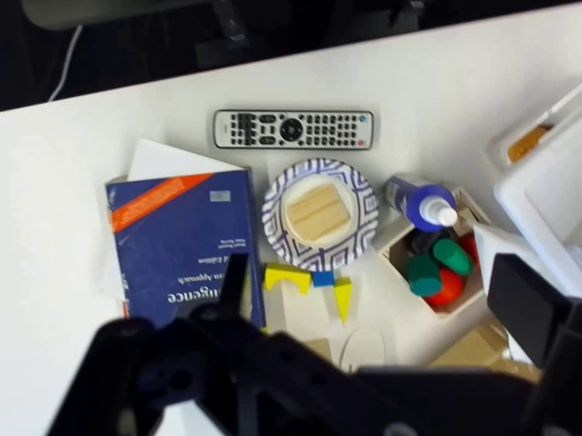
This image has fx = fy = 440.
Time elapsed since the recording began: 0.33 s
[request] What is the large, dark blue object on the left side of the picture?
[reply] It is a book with a dark blue cover.
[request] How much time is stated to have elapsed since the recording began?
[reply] The stated elapsed time is 0.33 s.
[request] Of the spot at pixel (x=539, y=239) and the paper plate at (x=367, y=212), which has the smaller depth?
[reply] The spot at pixel (x=539, y=239), I think.
[request] How much is the distance from the paper plate at (x=367, y=212) to the remote control at (x=294, y=129)? Give it in centimeters.
[reply] approx 14.5 centimeters
[request] Looking at this photo, what's the depth of the remote control at (x=294, y=129)? Give it in centimeters.
[reply] I'd say 58.9 centimeters.
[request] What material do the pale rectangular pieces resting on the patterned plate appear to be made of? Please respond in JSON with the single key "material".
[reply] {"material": "wood"}
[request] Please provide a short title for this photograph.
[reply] Assorted Objects on a White Table
[request] Determine the distance from the spot at pixel (x=218, y=249) to the spot at pixel (x=467, y=178). Give it in centimeters.
[reply] Approximately 34.9 centimeters.
